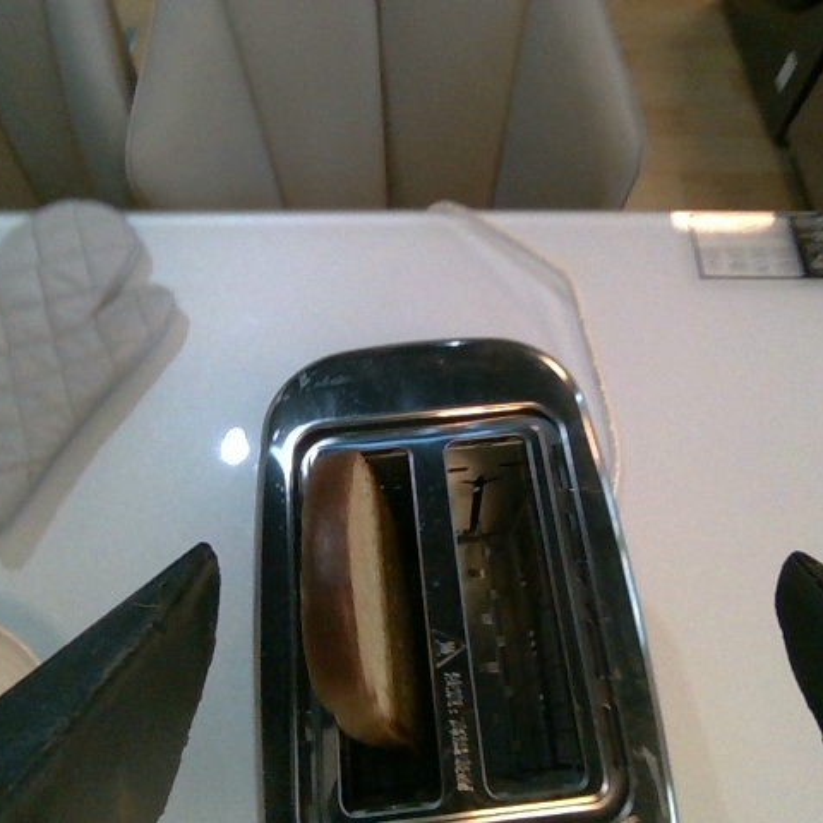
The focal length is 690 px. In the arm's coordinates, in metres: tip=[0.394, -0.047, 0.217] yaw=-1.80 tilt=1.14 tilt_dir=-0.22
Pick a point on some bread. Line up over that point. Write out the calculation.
Bread: at (352, 592)
Going straight down, the gripper lands at: (457, 766)
Gap right in the image ~ -0.035 m
Gap up in the image ~ 0.038 m
Image right, in the arm's axes = (cos(yaw), sin(yaw)) = (cos(-1.80), sin(-1.80)) = (-0.227, -0.974)
Image up, in the arm's axes = (-sin(yaw), cos(yaw)) = (0.974, -0.227)
Move = gap right * image right + gap up * image up = -0.035 * (-0.227, -0.974) + 0.038 * (0.974, -0.227) = (0.045, 0.025) m
Target = tip + move = (0.394, -0.047) + (0.045, 0.025) = (0.439, -0.022) m
Length of the move = sqrt(0.045**2 + 0.025**2) = 0.051 m
Lined up already (within 0.02 m)? 0.051 >= 0.02, so no
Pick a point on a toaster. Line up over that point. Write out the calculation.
Toaster: at (450, 388)
Going straight down, the gripper lands at: (457, 766)
Gap right in the image ~ -0.004 m
Gap up in the image ~ 0.154 m
Image right, in the arm's axes = (cos(yaw), sin(yaw)) = (cos(-1.80), sin(-1.80)) = (-0.227, -0.974)
Image up, in the arm's axes = (-sin(yaw), cos(yaw)) = (0.974, -0.227)
Move = gap right * image right + gap up * image up = -0.004 * (-0.227, -0.974) + 0.154 * (0.974, -0.227) = (0.151, -0.031) m
Target = tip + move = (0.394, -0.047) + (0.151, -0.031) = (0.545, -0.078) m
Length of the move = sqrt(0.151**2 + (-0.031)**2) = 0.154 m
Lined up already (within 0.02 m)? 0.154 >= 0.02, so no
